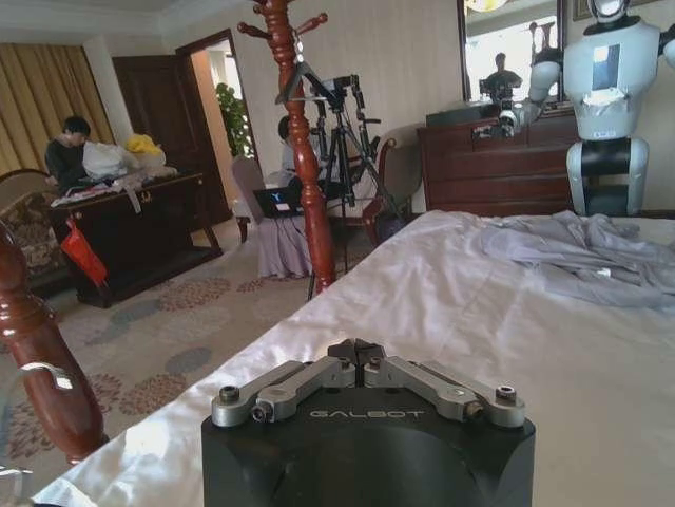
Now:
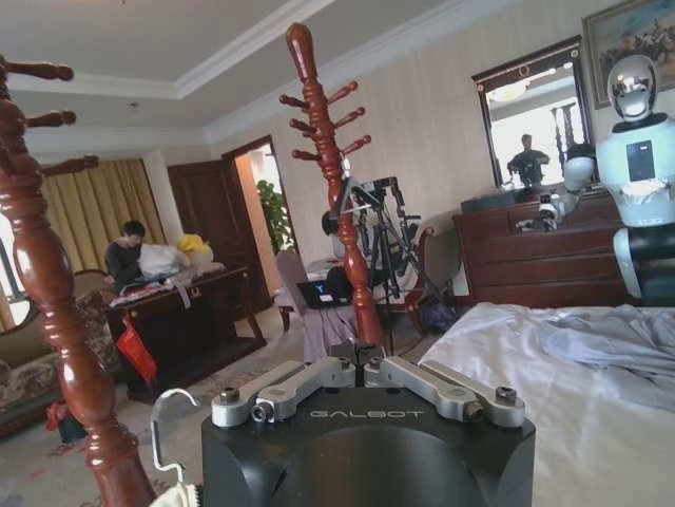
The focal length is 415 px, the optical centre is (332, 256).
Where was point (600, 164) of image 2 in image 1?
[566, 70]
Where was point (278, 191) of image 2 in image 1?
[239, 97]
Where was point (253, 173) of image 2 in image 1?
[212, 75]
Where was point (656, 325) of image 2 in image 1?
[591, 229]
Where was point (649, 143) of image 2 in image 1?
[617, 47]
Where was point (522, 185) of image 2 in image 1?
[490, 101]
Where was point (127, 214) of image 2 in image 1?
[68, 109]
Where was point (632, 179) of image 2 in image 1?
[594, 87]
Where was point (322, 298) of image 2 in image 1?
[278, 207]
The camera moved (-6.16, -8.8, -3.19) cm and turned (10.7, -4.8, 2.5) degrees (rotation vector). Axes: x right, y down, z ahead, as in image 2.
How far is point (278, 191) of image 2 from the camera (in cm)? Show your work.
Match in image 1: (239, 97)
Lens distortion: small
Without the rotation = (239, 97) rotated by (-10.7, 4.8, -2.5) degrees = (274, 186)
Disparity in y = 186 - 191 = -5 px, too small to triangulate
Estimated depth ≈ 510.1 cm
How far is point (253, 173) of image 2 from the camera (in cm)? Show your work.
Match in image 1: (212, 75)
Lens distortion: small
Without the rotation = (212, 75) rotated by (-10.7, 4.8, -2.5) degrees = (249, 168)
Disparity in y = 168 - 173 = -5 px, too small to triangulate
Estimated depth ≈ 537.0 cm
